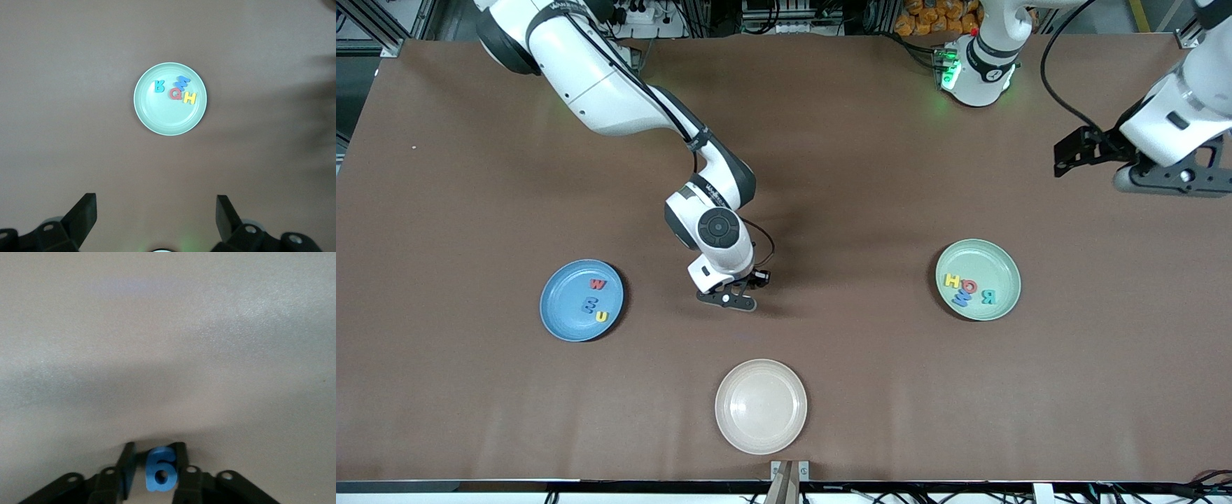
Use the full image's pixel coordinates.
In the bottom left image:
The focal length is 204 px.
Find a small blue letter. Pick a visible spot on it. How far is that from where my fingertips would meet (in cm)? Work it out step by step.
Where the fingertips would meet: at (156, 452), depth: about 16.4 cm
Small blue letter: at (160, 467), depth: about 15.2 cm
Forward = object depth - fingertip depth = 15.2 - 16.4 = -1.2 cm
Right of the fingertips: about 0.5 cm
Down from the fingertips: about 0.7 cm
Straight-line distance = sqrt(forward^2 + right^2 + down^2) = sqrt((-1.2)^2 + 0.5^2 + 0.7^2) = 1.5 cm
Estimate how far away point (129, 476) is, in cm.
13.5
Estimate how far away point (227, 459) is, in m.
0.158
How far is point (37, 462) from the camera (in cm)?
16.0
